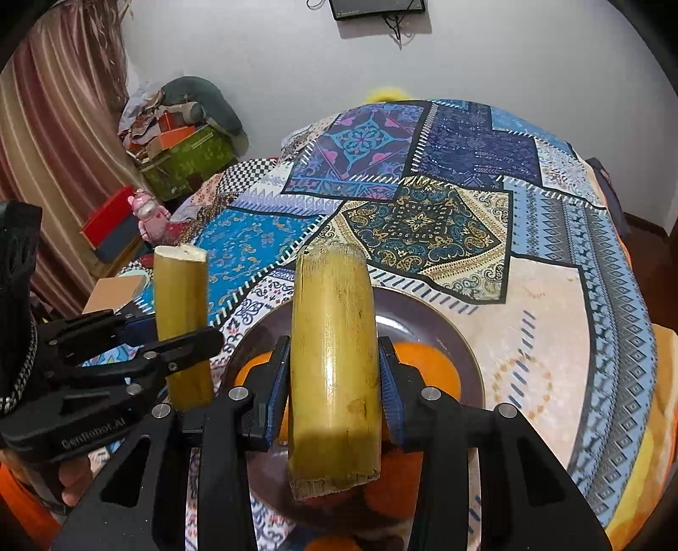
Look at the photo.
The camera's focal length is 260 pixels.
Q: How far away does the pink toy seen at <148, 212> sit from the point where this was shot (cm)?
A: Looks like 73.5cm.
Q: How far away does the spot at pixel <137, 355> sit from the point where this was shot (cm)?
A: Looks like 9.7cm.
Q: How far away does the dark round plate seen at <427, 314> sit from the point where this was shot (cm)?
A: Looks like 19.8cm.
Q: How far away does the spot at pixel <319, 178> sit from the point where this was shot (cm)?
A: Looks like 41.5cm.
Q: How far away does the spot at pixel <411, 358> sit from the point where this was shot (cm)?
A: Looks like 14.0cm.
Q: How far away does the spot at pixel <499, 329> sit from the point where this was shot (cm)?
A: Looks like 18.9cm.
